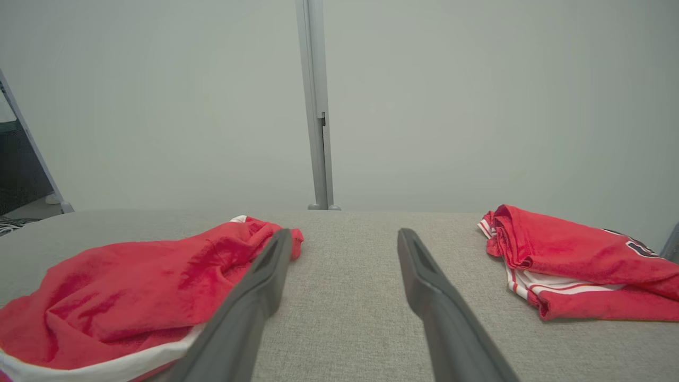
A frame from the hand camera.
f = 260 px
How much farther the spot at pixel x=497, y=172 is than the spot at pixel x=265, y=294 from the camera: 23.6 in.
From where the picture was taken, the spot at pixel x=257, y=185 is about 32.4 in away.
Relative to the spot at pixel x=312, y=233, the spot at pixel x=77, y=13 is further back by 10.9 in.
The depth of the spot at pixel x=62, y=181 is 36.4 in.
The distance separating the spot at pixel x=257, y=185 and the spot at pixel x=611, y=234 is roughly 31.1 in.
